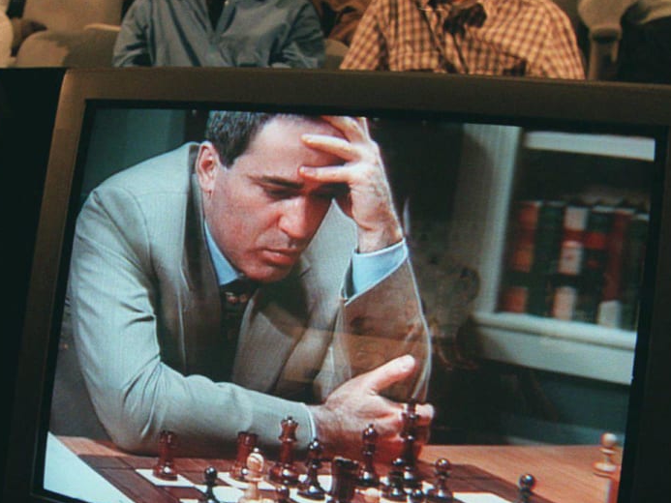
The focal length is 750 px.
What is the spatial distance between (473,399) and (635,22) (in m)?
2.08

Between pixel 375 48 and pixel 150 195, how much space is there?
4.60ft

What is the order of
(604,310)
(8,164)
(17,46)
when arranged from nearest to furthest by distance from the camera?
(604,310)
(8,164)
(17,46)

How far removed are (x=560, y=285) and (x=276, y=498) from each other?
31 centimetres

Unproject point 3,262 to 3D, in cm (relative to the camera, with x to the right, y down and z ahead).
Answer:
(-38, 1, 81)

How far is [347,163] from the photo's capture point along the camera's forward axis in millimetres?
686

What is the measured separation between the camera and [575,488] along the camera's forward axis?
640 mm

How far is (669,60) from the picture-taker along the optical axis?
80.5 inches

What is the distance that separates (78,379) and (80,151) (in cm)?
23

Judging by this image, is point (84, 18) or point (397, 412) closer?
point (397, 412)

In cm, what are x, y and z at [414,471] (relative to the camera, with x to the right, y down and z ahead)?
(6, 19, 66)

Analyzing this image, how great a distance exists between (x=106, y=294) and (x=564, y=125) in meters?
0.44

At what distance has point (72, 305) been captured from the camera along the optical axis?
73 centimetres

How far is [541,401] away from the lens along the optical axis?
65 centimetres

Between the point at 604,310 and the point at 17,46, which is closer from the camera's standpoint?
the point at 604,310

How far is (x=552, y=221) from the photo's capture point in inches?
25.5

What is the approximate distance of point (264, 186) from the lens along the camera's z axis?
27.4 inches

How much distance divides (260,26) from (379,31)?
32cm

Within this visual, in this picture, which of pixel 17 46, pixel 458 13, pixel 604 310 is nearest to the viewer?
pixel 604 310

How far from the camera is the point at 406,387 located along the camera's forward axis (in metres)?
0.66

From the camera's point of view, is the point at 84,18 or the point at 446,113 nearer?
the point at 446,113

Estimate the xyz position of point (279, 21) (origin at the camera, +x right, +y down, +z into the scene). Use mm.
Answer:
(-159, -629, 2040)

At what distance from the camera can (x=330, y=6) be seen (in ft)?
8.49
